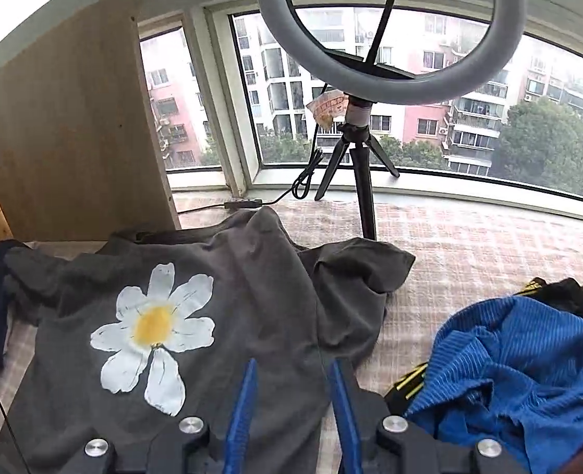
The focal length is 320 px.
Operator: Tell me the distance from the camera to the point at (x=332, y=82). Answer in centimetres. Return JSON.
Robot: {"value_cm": 32}
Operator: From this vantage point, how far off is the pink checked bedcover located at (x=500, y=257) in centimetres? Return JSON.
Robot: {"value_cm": 40}
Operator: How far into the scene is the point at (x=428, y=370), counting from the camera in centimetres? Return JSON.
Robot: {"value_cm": 28}
